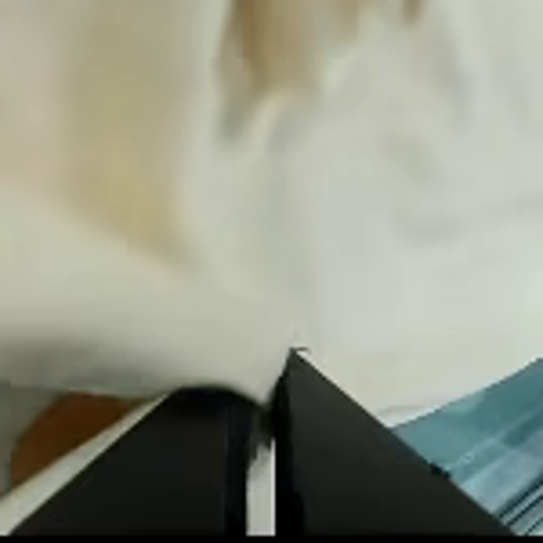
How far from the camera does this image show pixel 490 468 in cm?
50.9

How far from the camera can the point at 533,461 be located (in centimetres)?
56.3

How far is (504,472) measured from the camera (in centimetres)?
52.9

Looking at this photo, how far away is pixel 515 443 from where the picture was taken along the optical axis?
52.3 centimetres

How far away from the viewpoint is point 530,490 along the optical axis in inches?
22.90

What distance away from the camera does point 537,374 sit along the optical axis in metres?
0.504

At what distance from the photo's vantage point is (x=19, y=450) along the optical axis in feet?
0.749

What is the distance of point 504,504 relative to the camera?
0.552 metres
